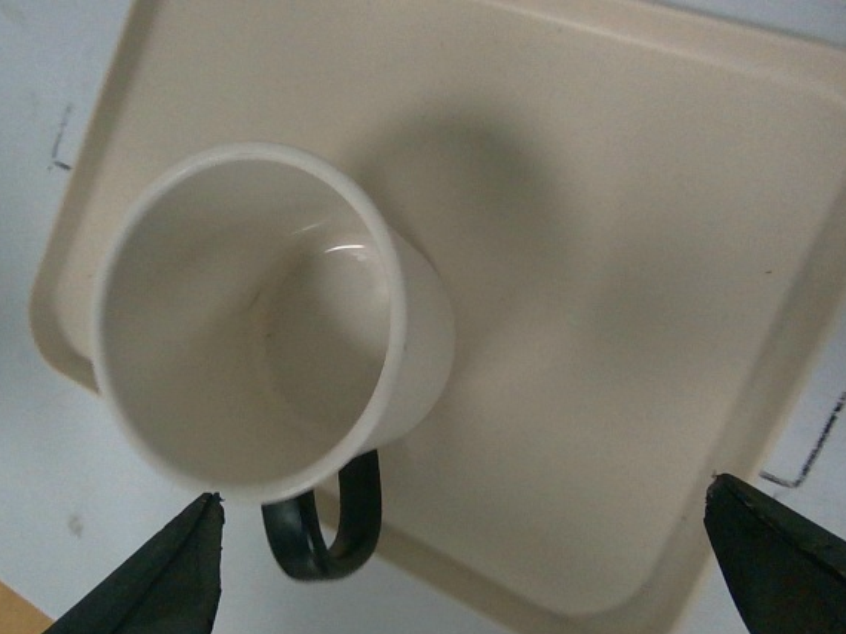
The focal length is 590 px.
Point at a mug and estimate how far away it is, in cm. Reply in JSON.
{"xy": [273, 330], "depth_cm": 25.1}
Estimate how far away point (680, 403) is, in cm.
19.8
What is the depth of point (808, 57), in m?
0.185
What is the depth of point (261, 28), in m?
0.258
